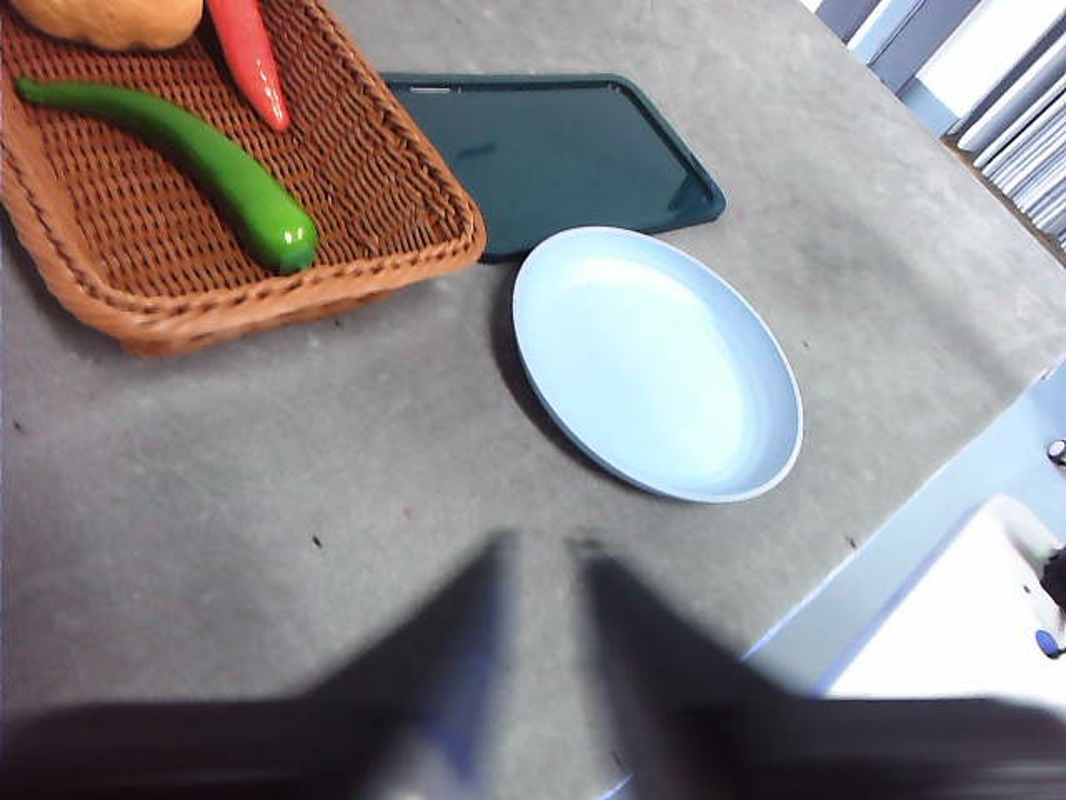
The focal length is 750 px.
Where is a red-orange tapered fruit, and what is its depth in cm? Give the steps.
Location: (250, 59)
Endpoints: (231, 70), (274, 56)
Span in the image = √((274 − 231)² + (70 − 56)²) = 45 px
Physical span ≈ 2.4 cm
Distance = focal length × physical span / span in the image = 750 × 2.4 / 45 = 40.0 cm
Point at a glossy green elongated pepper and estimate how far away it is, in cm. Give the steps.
Location: (184, 150)
Endpoints: (75, 82), (316, 249)
Span in the image = √((316 − 75)² + (249 − 82)²) = 293 px
Physical span ≈ 14.3 cm
Distance = focal length × physical span / span in the image = 750 × 14.3 / 293 = 36.6 cm
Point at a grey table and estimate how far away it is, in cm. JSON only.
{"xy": [250, 484], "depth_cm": 32.4}
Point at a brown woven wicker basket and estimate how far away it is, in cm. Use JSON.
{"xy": [392, 184], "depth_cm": 40.3}
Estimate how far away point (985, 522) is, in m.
0.532
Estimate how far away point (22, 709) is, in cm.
24.9
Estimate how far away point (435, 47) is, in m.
0.568
